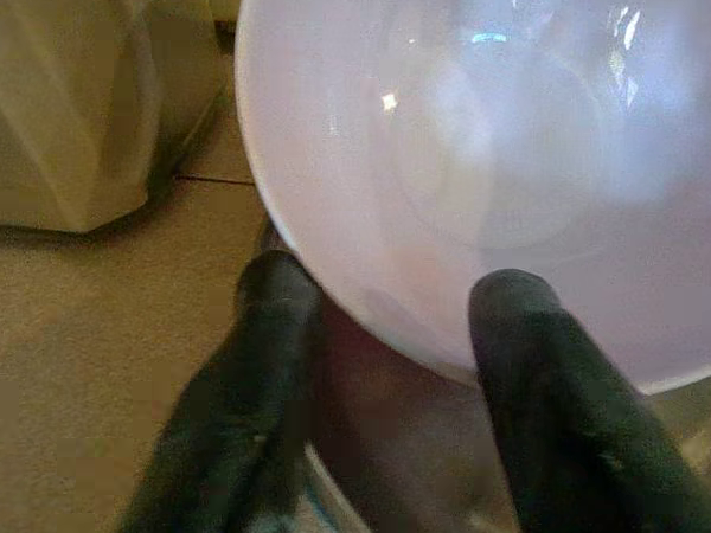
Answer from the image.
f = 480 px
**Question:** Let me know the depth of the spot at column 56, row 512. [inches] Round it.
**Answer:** 5

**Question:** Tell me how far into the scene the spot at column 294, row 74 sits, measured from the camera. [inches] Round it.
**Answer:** 5

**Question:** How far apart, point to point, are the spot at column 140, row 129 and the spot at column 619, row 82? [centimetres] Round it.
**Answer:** 14

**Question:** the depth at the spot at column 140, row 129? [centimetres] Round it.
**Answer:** 14

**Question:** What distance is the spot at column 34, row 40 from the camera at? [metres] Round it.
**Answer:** 0.11

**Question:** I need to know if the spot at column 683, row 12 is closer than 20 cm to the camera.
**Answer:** yes

